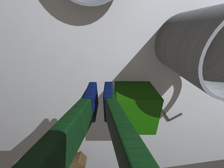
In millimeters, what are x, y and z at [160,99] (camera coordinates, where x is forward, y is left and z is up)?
(154, -62, -20)

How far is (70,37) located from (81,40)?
0.64 inches

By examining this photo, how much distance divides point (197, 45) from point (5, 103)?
0.963 ft

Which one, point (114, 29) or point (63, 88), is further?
point (63, 88)

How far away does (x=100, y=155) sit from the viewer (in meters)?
0.283

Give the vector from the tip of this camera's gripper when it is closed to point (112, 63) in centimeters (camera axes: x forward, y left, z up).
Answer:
(8.7, -1.0, 4.0)

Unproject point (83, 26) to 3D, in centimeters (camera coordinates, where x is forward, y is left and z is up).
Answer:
(17.0, 4.0, 8.0)

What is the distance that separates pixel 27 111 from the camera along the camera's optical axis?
0.227m

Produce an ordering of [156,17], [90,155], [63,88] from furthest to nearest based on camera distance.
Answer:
[90,155] > [63,88] > [156,17]

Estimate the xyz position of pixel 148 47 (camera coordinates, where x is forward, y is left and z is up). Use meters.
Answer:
(0.183, -0.056, 0.056)

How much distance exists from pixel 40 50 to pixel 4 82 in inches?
3.44

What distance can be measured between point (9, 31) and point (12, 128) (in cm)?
18.8

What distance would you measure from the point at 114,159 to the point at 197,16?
1.020 feet

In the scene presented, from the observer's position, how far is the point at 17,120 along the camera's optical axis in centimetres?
23.5

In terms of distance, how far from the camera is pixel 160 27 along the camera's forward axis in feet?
0.563

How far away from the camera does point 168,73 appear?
0.202m

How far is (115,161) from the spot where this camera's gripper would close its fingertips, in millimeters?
261

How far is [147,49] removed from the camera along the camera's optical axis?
18.5 centimetres

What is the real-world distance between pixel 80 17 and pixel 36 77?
118 mm

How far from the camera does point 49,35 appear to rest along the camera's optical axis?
173mm

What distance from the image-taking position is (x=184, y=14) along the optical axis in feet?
0.452

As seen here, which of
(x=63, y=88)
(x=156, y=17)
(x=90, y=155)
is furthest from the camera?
(x=90, y=155)

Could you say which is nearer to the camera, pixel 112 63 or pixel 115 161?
pixel 112 63

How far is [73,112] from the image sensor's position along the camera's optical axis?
66 millimetres

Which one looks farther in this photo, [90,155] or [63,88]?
[90,155]

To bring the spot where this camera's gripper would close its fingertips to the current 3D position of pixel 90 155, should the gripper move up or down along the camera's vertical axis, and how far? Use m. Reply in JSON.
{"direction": "down", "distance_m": 0.159}

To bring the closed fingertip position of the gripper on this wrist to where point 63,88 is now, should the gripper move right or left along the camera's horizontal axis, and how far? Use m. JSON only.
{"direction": "left", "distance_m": 0.074}
